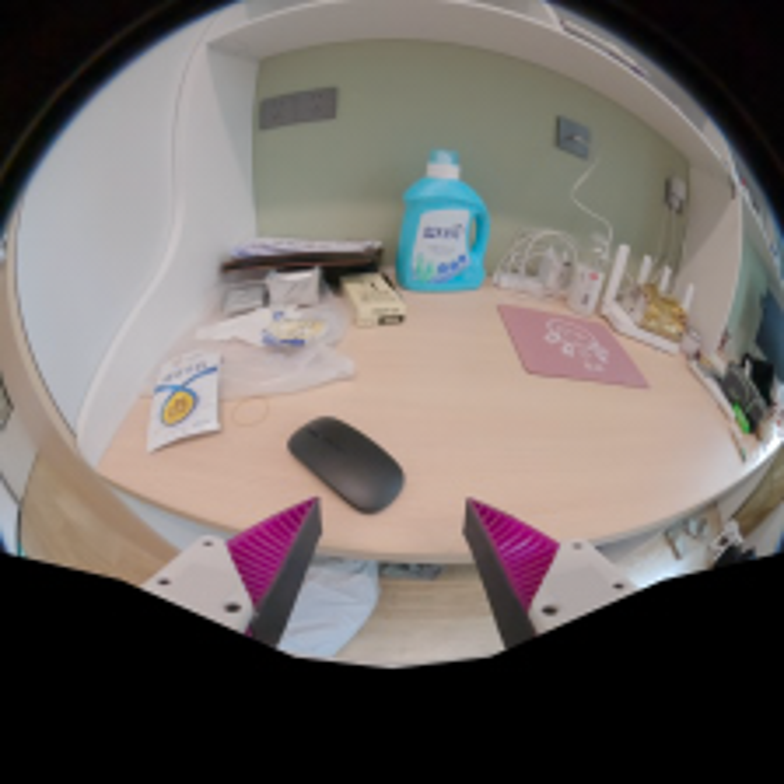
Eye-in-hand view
If the robot clears objects from left to right in the image, which does it pick first, the white router or the blue detergent bottle located at [435, 253]? The blue detergent bottle.
If the robot exchanged the positions of the white router and the blue detergent bottle located at [435, 253], would the white router appear on the left or right of the blue detergent bottle located at [435, 253]? Left.
